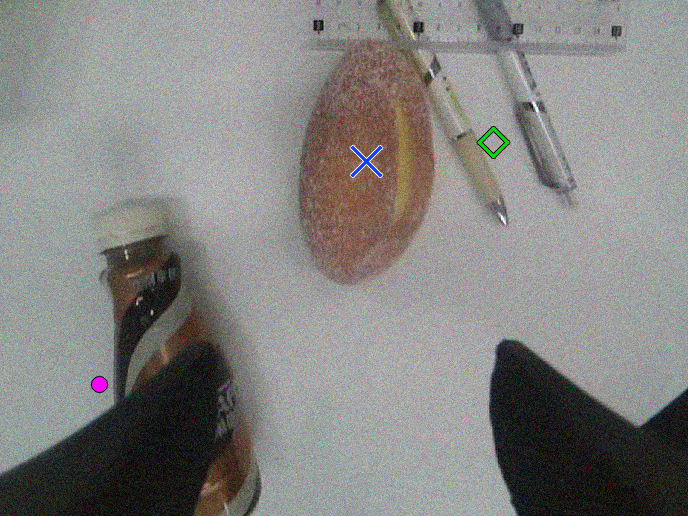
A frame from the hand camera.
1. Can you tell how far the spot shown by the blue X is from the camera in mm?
224
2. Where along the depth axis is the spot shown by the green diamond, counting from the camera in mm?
286
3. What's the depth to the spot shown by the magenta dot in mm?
301
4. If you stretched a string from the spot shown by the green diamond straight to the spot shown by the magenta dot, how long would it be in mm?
257
